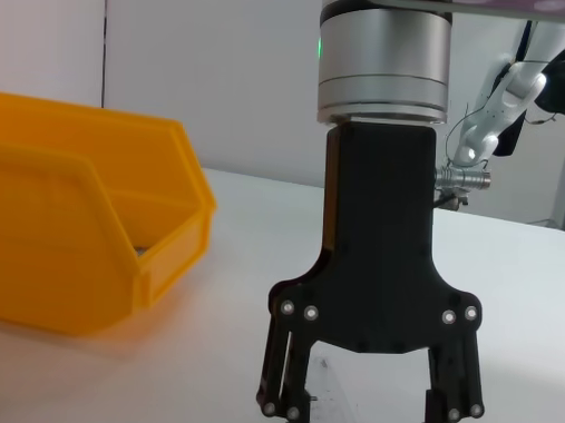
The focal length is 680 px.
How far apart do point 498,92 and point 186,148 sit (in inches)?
60.11

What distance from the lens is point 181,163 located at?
1.634ft

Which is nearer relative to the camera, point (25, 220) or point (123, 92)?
point (25, 220)

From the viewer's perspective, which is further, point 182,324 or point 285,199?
point 285,199

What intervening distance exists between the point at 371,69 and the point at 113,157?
13.14 inches

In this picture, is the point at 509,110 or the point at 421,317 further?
the point at 509,110

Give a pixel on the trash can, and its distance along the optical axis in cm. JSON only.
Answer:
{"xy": [55, 213], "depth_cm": 38.3}

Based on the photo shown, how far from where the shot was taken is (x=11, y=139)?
1.694 ft

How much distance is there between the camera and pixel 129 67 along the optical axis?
0.86 meters

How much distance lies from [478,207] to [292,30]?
6.054 ft

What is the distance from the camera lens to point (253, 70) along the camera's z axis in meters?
0.82

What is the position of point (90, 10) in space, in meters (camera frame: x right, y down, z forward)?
(-0.228, -0.240, 0.808)

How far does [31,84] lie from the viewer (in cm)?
71.2

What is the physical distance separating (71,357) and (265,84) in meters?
0.49

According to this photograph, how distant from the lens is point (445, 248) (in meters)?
0.66

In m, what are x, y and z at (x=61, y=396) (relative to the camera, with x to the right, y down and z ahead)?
(-0.116, 0.098, 0.363)

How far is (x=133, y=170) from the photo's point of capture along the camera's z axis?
506 millimetres

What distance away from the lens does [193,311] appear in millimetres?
473
